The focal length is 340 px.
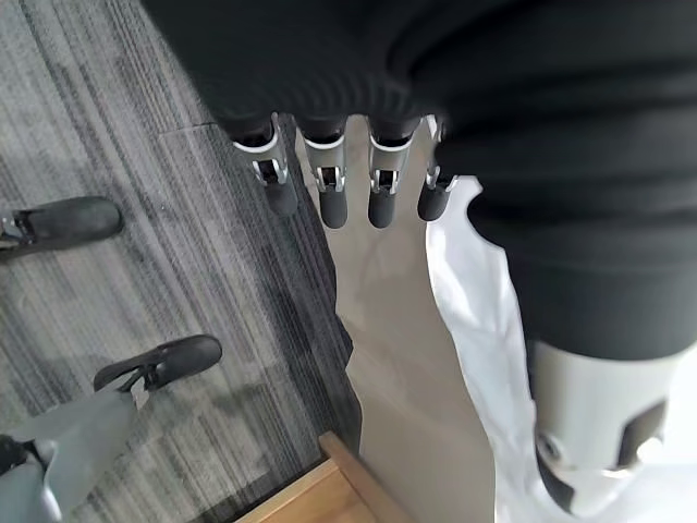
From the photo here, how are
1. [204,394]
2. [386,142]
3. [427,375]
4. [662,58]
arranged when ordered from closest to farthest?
1. [662,58]
2. [386,142]
3. [427,375]
4. [204,394]

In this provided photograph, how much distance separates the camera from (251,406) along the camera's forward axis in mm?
693

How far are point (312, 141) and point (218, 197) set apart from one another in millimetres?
545

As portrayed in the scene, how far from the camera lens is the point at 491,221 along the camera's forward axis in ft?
0.204

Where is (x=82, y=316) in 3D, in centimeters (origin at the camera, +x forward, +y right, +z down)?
(55.2, -44.1, 5.8)

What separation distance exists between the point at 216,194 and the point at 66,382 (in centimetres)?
39.4

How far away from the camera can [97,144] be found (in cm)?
53.1

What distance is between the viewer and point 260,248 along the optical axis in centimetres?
65.2

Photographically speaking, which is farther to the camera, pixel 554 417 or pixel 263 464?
pixel 263 464

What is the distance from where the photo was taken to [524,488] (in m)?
0.247

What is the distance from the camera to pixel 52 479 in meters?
0.297

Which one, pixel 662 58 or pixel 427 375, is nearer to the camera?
pixel 662 58

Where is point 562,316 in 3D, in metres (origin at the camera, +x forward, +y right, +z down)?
(0.059, 0.036, 0.006)

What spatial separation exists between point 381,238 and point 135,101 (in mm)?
477

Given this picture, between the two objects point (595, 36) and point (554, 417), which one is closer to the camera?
point (595, 36)

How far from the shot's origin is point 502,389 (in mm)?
233

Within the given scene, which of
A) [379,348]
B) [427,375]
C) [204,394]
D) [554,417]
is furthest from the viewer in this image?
[204,394]

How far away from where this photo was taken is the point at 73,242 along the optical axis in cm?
51.9

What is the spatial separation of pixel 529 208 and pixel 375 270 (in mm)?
353

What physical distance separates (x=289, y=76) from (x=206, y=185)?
0.606m

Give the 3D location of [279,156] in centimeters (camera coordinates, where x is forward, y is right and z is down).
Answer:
(12.8, -2.9, -4.7)

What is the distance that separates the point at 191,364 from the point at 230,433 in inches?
7.09

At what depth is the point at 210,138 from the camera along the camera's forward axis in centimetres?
59.2
